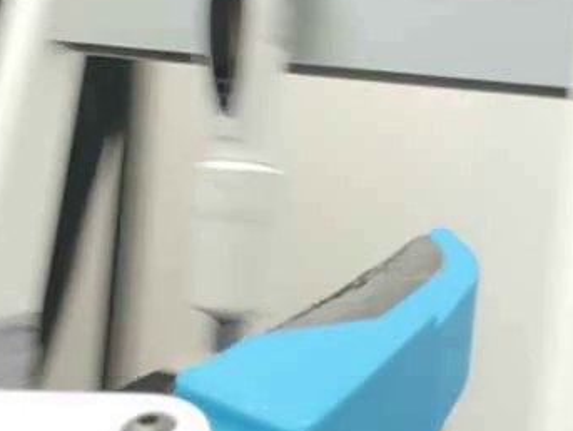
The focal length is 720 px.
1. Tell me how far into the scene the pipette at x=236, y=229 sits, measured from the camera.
Measured from the camera, the pipette at x=236, y=229 is 28.0 centimeters away.
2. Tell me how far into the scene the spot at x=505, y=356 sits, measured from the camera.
Measured from the camera, the spot at x=505, y=356 is 46.9 centimeters away.
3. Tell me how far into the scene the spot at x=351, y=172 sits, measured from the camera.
Measured from the camera, the spot at x=351, y=172 is 112.7 centimeters away.
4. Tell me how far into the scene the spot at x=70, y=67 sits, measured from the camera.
Measured from the camera, the spot at x=70, y=67 is 37.8 centimeters away.
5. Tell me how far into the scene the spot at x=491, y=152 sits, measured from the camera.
Measured from the camera, the spot at x=491, y=152 is 52.2 centimeters away.
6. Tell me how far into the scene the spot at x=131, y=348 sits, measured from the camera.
Measured from the camera, the spot at x=131, y=348 is 129.7 centimeters away.
